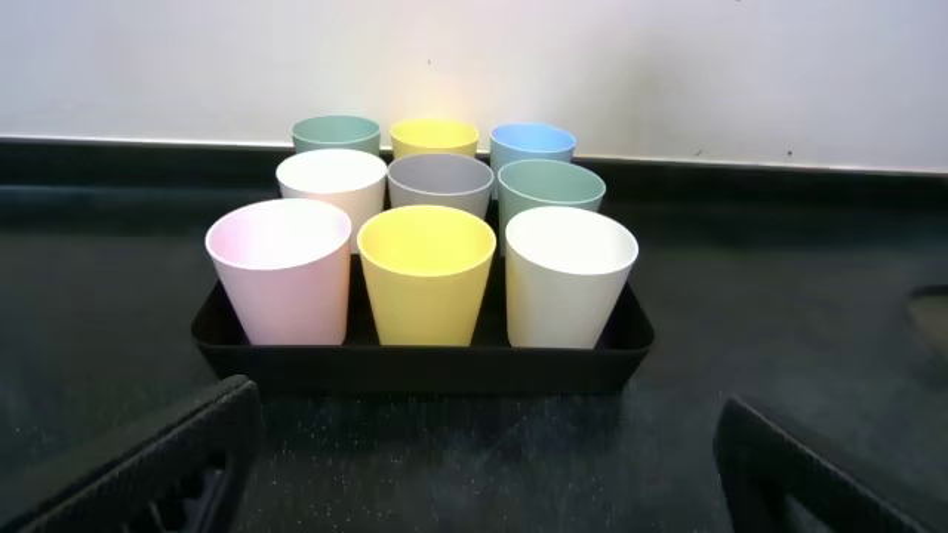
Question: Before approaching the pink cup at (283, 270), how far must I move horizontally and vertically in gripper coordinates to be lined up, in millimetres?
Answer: 98 to the left, then 33 down

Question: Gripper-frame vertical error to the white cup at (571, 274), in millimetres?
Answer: 38 down

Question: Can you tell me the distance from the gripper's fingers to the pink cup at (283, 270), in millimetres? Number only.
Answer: 171

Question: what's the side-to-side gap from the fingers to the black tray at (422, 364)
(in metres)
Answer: 0.032 to the left

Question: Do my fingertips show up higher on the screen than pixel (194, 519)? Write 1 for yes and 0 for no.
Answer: 1

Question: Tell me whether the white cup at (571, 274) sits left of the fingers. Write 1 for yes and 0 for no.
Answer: 0

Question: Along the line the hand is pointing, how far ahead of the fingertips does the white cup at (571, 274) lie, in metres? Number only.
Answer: 0.151

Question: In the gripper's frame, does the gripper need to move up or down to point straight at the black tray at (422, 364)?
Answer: down

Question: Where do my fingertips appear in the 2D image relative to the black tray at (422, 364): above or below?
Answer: below

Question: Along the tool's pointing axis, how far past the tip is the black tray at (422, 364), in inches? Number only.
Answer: 5.6

